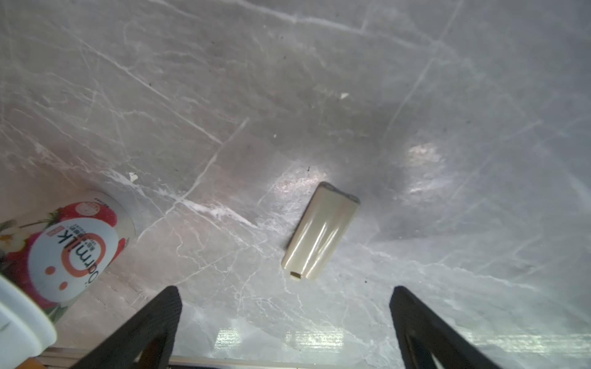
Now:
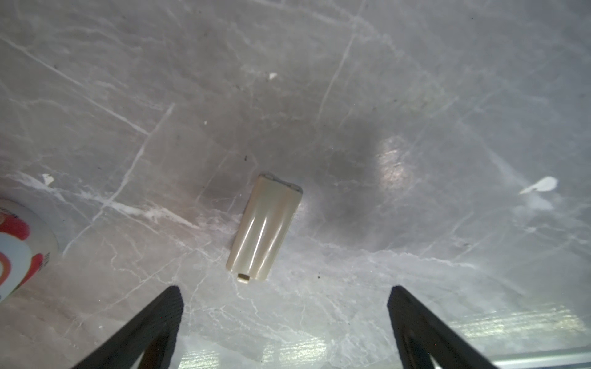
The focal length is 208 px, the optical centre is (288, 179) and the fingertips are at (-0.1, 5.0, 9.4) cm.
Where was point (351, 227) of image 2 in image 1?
[404, 238]
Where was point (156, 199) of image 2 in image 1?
[222, 200]
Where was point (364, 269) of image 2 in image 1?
[413, 279]
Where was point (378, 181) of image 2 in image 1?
[439, 198]
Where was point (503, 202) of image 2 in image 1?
[578, 228]
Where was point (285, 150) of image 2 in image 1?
[347, 164]
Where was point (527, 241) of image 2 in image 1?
out of view
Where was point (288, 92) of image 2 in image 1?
[357, 111]
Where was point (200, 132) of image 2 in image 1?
[269, 144]
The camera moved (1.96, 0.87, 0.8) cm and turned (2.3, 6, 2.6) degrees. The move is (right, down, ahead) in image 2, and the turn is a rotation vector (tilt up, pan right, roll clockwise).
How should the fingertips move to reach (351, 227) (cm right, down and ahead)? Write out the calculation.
Match in image 1: (404, 238)
Lens distortion: small
Without the rotation = (404, 238) rotated by (-2.3, -6, -2.6) degrees = (381, 239)
Shift in x = 381 - 351 = 30 px
Pixels from centre = 381 - 288 = 93 px
Depth = (focal length × move right - pixels from centre × move ahead) / shift = (208 × 1.96 - 93 × 0.8) / 30 = (407.68 - 74.4) / 30 = 333.28 / 30 = 11.1 cm
Right of the camera ≈ 3.4 cm
Down from the camera ≈ 2.4 cm
From the fingertips = (right, down, depth) - fingertips = (3.4, 2.4, 11.1) - (-0.1, 5.0, 9.4) = (3.5, -2.6, 1.7) cm
Would the fingertips close on that exact spot? no
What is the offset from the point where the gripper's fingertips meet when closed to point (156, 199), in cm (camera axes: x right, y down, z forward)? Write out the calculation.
Match in image 1: (222, 200)
Lens distortion: small
Without the rotation = (222, 200) rotated by (-2.3, -6, -2.6) degrees = (198, 213)
Shift in x = 198 - 156 = 42 px
Pixels from centre = 198 - 288 = -90 px
Depth = (focal length × move right - pixels from centre × move ahead) / shift = (208 × 1.96 - (-90) × 0.8) / 42 = (407.68 - (-72)) / 42 = 479.68 / 42 = 11.4 cm
Right of the camera = (x - centre x) × depth / focal length = (156 - 288) × 11.4 / 208 = -7.2 cm
Down from the camera = (y - centre y) × depth / focal length = (199 - 179) × 11.4 / 208 = 1.1 cm
From the fingertips = (right, down, depth) - fingertips = (-7.2, 1.1, 11.4) - (-0.1, 5.0, 9.4) = (-7.1, -3.9, 2.0) cm
Would the fingertips close on that exact spot? no
